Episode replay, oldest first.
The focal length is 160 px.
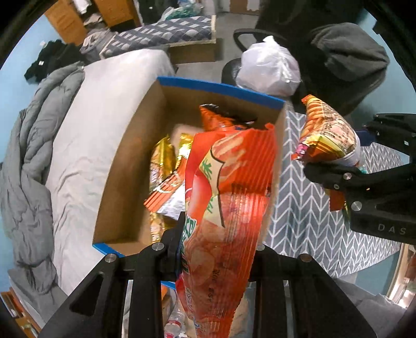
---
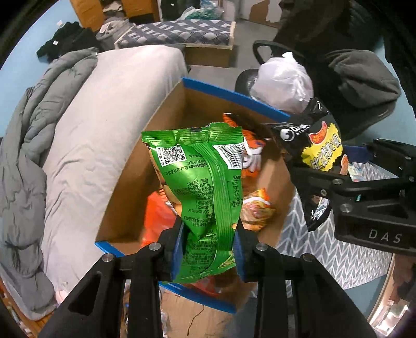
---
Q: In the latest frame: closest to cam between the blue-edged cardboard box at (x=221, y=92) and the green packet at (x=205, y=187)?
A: green packet
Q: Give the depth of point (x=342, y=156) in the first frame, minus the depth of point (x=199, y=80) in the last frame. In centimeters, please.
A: -112.3
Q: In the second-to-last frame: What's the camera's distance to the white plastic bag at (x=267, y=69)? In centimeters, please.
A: 43.2
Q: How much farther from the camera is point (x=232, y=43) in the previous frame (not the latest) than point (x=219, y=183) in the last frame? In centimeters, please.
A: 118.0
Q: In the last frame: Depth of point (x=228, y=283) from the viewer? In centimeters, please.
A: 22.0
